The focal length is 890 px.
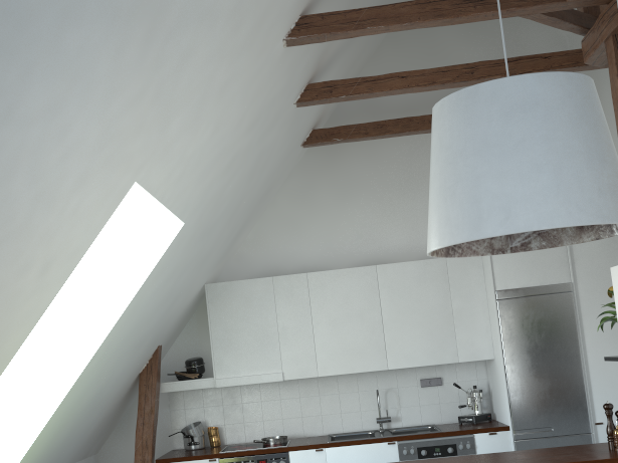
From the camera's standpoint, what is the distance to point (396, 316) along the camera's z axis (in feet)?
25.2

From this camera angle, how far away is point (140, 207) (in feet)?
16.6

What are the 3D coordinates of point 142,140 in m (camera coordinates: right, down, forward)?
(-0.77, -0.42, 4.11)

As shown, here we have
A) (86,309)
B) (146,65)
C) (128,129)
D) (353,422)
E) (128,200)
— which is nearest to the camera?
(146,65)

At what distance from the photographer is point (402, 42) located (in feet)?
27.8

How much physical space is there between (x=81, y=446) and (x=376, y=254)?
10.2ft

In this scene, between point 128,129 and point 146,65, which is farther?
point 128,129

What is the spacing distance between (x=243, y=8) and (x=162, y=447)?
4913 mm

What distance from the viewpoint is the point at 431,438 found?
725 centimetres

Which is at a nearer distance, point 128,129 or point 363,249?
point 128,129

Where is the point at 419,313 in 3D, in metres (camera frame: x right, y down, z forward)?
(0.94, 0.71, 7.66)

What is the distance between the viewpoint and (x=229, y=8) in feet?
13.6

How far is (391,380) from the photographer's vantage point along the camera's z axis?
26.4ft

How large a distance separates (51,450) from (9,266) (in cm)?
311

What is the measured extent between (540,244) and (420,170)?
493cm

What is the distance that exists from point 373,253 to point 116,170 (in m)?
4.46

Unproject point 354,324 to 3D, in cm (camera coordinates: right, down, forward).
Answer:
(39, 80, 767)

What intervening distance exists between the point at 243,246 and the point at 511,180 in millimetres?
5582

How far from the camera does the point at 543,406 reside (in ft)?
23.7

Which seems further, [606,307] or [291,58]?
[606,307]

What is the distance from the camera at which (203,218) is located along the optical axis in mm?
6194

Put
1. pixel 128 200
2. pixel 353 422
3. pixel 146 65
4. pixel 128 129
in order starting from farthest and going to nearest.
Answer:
1. pixel 353 422
2. pixel 128 200
3. pixel 128 129
4. pixel 146 65

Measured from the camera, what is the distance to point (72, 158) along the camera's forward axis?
3497mm
